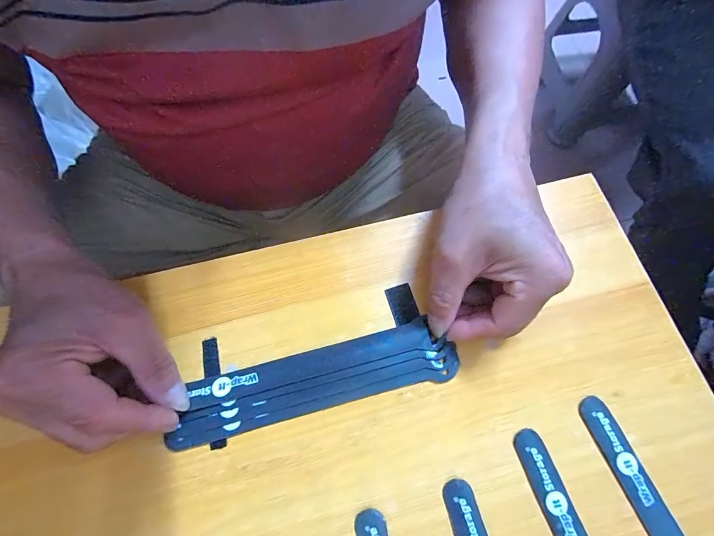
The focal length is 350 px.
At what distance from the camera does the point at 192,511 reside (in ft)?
0.72

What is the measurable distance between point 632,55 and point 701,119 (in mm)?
201

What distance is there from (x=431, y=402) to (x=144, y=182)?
35.1cm

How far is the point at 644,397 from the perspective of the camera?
9.69 inches

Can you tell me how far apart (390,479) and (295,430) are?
0.07 metres

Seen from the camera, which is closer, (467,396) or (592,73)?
(467,396)

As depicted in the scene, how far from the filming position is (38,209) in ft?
0.77

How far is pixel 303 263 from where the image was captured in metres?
0.28

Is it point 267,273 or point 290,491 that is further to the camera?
point 267,273

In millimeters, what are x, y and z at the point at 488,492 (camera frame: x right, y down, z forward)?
(84, 143, 223)

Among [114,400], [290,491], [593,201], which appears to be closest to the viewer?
[114,400]

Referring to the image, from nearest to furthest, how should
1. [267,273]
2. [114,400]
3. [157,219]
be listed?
[114,400], [267,273], [157,219]

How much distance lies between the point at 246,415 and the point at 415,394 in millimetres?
115

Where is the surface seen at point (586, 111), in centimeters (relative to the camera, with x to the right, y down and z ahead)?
(51.4, -35.2, 79.1)

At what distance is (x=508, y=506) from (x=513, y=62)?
0.30m

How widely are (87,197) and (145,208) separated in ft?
0.16

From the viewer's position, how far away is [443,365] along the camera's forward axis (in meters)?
0.25

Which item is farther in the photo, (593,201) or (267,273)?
(593,201)

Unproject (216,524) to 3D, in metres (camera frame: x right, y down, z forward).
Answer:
(-0.086, 0.158, 0.217)

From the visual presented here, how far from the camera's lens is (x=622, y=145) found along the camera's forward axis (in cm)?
71.1

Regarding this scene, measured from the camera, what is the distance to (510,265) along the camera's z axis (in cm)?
20.4

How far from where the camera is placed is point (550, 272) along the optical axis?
0.20m

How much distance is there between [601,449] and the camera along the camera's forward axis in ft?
0.76
